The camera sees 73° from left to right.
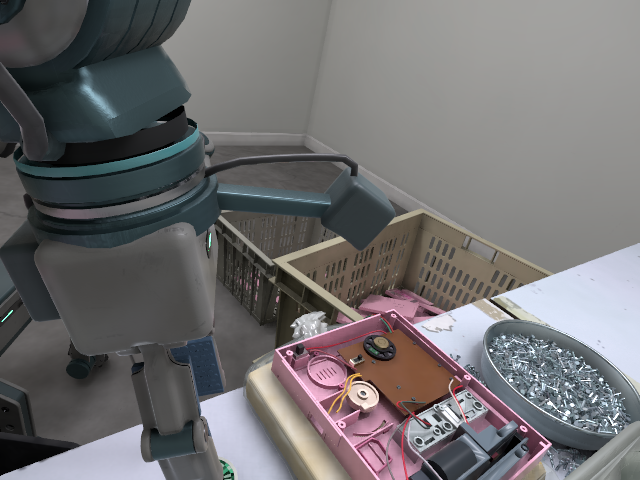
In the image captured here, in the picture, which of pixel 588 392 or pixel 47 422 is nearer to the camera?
pixel 588 392

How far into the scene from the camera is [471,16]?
2311 mm

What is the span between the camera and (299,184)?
2.85 meters

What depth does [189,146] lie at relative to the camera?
0.506 feet

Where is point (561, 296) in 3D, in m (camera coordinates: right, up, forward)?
(0.343, -0.080, 0.610)

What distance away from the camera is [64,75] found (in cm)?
12.0

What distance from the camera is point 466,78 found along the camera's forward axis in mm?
2382

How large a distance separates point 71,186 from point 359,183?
100 millimetres

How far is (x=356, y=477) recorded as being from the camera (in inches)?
10.66

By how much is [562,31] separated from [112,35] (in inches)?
93.02

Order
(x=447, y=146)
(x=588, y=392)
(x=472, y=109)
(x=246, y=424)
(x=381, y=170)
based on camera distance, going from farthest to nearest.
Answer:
1. (x=381, y=170)
2. (x=447, y=146)
3. (x=472, y=109)
4. (x=588, y=392)
5. (x=246, y=424)

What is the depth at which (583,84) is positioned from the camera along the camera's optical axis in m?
1.93

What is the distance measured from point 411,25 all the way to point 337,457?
9.244 ft

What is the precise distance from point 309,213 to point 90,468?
0.766ft

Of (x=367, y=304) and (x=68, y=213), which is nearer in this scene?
(x=68, y=213)

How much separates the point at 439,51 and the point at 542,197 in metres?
1.04

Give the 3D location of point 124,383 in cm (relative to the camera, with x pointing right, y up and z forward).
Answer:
(-55.7, -40.9, 122.4)

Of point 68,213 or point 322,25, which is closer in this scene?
point 68,213

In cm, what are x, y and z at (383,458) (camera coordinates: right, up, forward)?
(4.3, -14.8, 29.1)

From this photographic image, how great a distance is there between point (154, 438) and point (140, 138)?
126 millimetres

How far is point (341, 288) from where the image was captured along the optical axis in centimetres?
110.1

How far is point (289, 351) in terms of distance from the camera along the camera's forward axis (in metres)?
0.33

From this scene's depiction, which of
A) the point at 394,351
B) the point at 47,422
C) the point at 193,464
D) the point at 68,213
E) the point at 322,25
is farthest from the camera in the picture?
the point at 322,25
